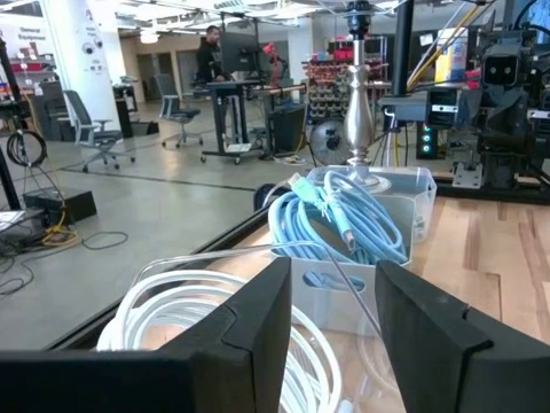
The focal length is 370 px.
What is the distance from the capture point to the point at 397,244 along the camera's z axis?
0.37 meters

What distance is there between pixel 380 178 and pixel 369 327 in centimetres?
34.6

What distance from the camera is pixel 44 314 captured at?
2.06 meters

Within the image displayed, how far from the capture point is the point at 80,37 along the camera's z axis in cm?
484.7

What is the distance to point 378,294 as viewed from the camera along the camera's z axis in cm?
10.1

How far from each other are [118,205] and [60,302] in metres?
1.57

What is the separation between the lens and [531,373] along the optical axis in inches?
1.66

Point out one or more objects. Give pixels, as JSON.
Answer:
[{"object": "coiled blue cable", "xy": [338, 224]}]

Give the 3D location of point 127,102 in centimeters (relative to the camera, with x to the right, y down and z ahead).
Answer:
(-215.2, -152.4, 560.8)

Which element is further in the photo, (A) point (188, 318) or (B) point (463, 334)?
(A) point (188, 318)

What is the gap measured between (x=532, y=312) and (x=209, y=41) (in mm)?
4744

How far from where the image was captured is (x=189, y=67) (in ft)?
17.70

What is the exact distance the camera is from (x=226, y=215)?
10.407 ft

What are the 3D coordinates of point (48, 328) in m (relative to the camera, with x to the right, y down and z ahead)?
(-1.139, 0.617, 1.934)

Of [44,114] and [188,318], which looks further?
[44,114]

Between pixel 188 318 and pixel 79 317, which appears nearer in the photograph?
pixel 188 318

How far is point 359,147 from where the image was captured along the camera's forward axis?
0.65 m

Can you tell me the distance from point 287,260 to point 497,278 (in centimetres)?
38.8
